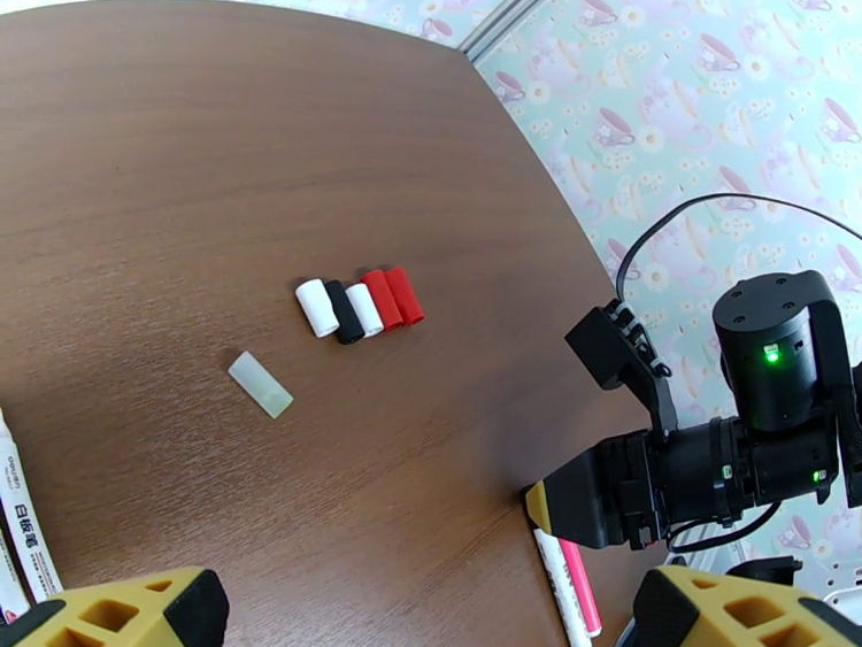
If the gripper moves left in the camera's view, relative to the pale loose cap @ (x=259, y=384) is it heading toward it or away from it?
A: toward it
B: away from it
A: toward it
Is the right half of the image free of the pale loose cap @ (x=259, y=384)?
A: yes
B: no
A: yes
